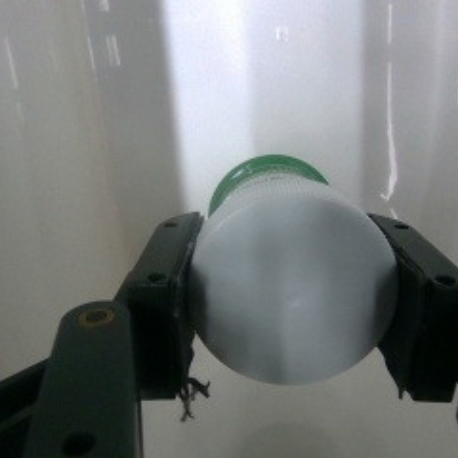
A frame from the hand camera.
The true width of the white bottle at pixel (285, 315) is 4.2 centimetres.
